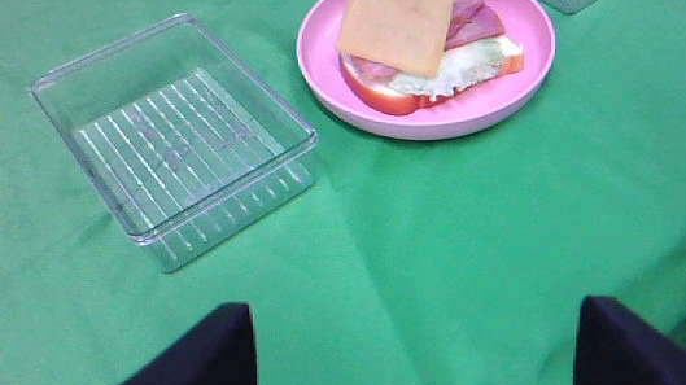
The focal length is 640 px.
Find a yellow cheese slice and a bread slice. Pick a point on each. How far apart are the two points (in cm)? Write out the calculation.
Yellow cheese slice: pixel (384, 35), depth ≈ 48.7 cm
Bread slice: pixel (480, 61), depth ≈ 51.1 cm
Offset in the image plane ≈ 7.7 cm
Depth offset = 51.1 - 48.7 = 2.4 cm
Straight-line distance = √(offset in the image plane² + depth offset²) = √(7.7² + 2.4²) = 8.1 cm
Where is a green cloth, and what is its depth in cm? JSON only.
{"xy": [416, 288], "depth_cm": 40.7}
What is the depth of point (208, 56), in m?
0.529
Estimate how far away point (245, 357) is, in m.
0.113
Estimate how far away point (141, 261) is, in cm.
42.6
